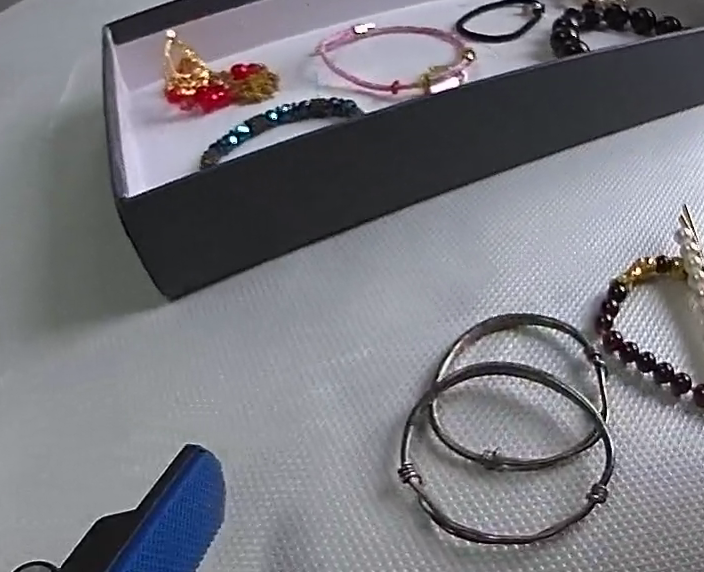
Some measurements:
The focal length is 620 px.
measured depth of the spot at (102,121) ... 28.5cm
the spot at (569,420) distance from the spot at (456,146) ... 9.7cm
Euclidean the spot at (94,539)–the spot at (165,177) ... 17.8cm
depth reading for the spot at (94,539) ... 8.3cm
